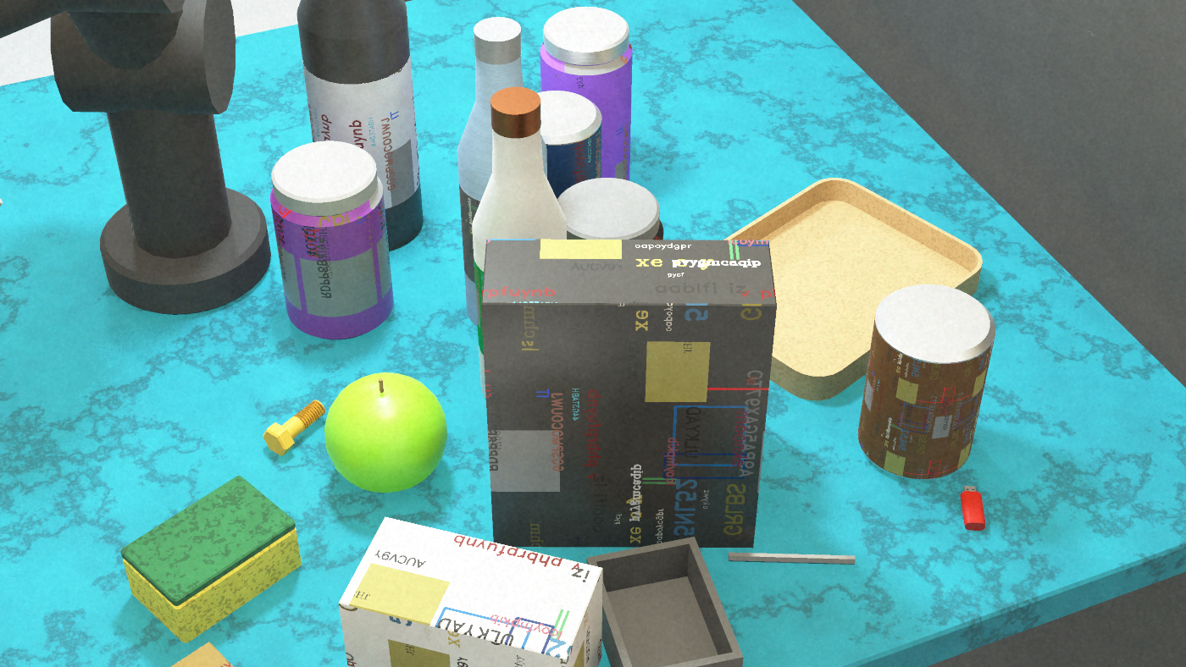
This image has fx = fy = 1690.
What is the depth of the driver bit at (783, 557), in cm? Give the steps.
True size ≈ 7.7 cm
Edges: (728, 556), (855, 560)
Size in pixels = √((855 - 728)² + (560 - 556)²) = 127 px
Depth = focal length × true size / size in pixels = 1690 × 7.7 / 127 = 102.5 cm
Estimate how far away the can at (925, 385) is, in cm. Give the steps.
True size ≈ 12.5 cm
Edges: (912, 478), (941, 286)
Size in pixels = √((941 - 912)² + (478 - 286)²) = 194 px
Depth = focal length × true size / size in pixels = 1690 × 12.5 / 194 = 108.9 cm
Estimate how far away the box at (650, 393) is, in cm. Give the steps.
True size ≈ 16.1 cm
Edges: (485, 392), (767, 394)
Size in pixels = √((767 - 485)² + (394 - 392)²) = 282 px
Depth = focal length × true size / size in pixels = 1690 × 16.1 / 282 = 96.5 cm
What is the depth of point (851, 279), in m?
1.244
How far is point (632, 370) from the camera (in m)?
0.951
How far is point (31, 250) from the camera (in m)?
1.271
